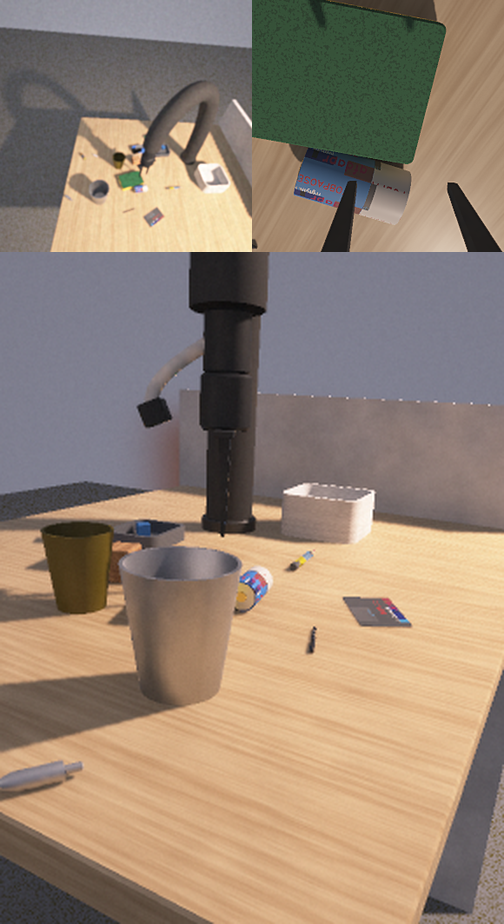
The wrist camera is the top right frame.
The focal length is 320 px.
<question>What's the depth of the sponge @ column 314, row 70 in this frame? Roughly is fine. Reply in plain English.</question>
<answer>The distance from the camera to the sponge @ column 314, row 70 is 16 cm.</answer>
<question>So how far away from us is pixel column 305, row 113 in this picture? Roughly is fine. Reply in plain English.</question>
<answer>Pixel column 305, row 113 is at a depth of 16 cm.</answer>
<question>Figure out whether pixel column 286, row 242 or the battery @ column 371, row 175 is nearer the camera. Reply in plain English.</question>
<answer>Of the battery @ column 371, row 175 and pixel column 286, row 242, the camera is closer to the battery @ column 371, row 175.</answer>
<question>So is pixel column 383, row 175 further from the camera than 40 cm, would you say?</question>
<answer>Nope.</answer>
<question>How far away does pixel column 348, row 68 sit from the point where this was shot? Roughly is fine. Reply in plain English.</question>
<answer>The distance between the camera and pixel column 348, row 68 comes out to 16 cm.</answer>
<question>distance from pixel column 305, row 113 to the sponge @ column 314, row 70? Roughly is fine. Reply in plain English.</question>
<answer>The Euclidean distance from pixel column 305, row 113 to the sponge @ column 314, row 70 measures 2 cm.</answer>
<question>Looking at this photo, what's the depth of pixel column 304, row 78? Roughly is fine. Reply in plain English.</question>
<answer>The camera sees pixel column 304, row 78 at a depth of 16 cm.</answer>
